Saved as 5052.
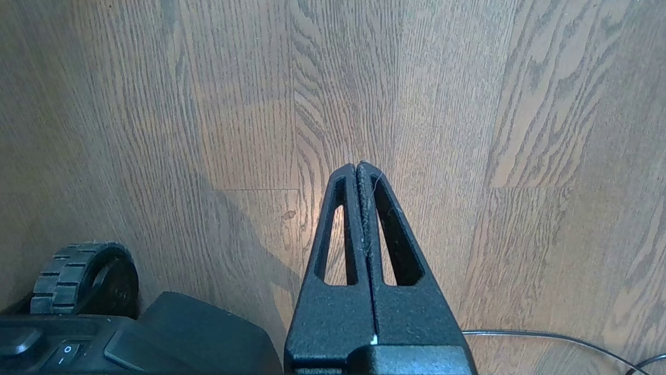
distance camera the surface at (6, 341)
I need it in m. About 0.310 m
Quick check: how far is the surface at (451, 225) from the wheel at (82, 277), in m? About 0.470 m
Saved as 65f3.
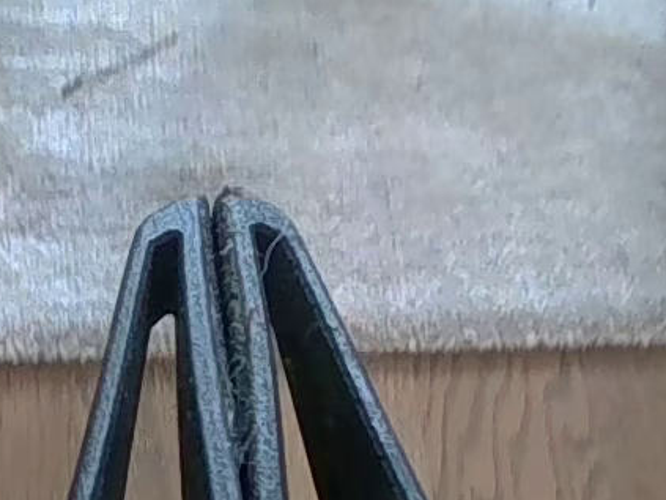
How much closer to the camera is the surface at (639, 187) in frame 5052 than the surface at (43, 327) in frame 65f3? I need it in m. 0.251 m
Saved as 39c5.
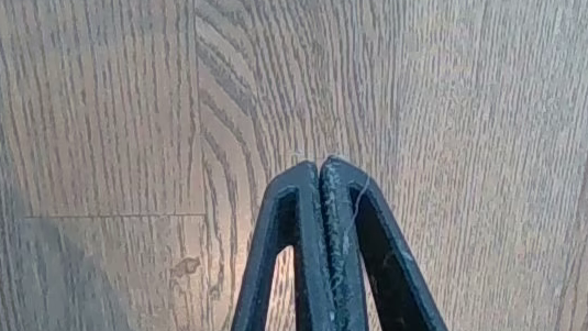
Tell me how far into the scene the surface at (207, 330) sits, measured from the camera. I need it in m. About 0.498 m
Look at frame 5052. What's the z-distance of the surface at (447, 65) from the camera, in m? About 0.405 m
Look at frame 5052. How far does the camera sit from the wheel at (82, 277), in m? About 0.408 m
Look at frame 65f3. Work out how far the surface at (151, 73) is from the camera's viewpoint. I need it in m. About 0.838 m
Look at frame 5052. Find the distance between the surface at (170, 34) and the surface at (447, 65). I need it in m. About 0.317 m
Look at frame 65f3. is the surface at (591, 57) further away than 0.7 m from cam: Yes
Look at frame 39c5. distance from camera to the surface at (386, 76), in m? About 0.437 m
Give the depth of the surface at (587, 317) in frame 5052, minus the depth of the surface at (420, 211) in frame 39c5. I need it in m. 0.092 m
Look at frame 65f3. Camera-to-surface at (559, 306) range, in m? About 0.800 m
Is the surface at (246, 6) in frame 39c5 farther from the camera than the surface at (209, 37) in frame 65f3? No
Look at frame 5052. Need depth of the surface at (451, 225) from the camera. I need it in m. About 0.487 m
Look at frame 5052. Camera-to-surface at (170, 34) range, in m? About 0.392 m
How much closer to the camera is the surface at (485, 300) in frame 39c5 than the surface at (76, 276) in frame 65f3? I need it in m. 0.254 m
